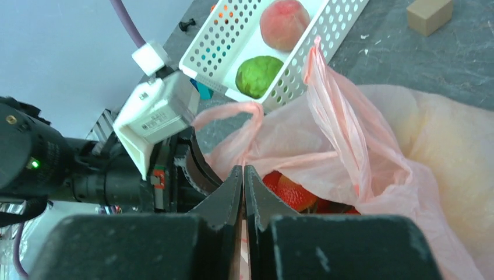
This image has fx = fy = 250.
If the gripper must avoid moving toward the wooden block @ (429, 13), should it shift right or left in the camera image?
Left.
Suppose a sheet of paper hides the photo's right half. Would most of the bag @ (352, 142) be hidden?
Yes.
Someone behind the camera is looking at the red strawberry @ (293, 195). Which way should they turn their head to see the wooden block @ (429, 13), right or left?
Right.
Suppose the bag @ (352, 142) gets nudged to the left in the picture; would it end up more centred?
Yes.
